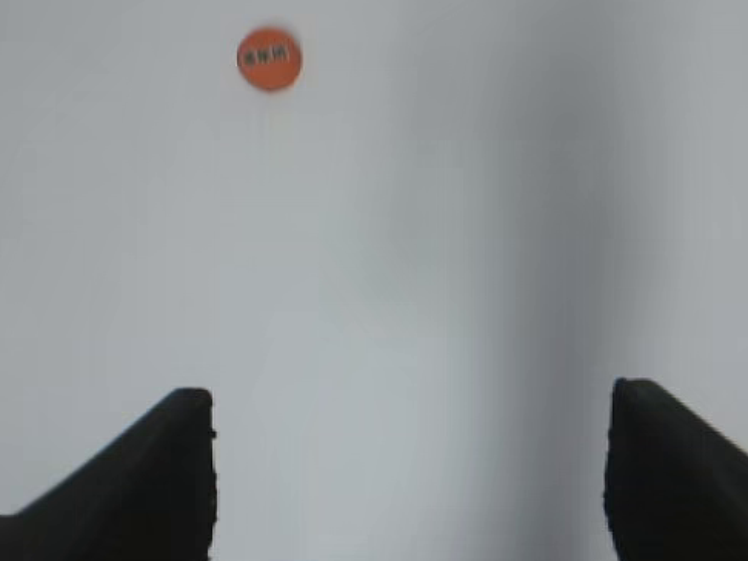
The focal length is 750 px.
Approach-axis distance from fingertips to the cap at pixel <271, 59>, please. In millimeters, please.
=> 300
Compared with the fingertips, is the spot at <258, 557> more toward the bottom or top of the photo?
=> bottom
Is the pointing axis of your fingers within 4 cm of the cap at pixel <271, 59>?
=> nope
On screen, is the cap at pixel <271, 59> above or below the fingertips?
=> above
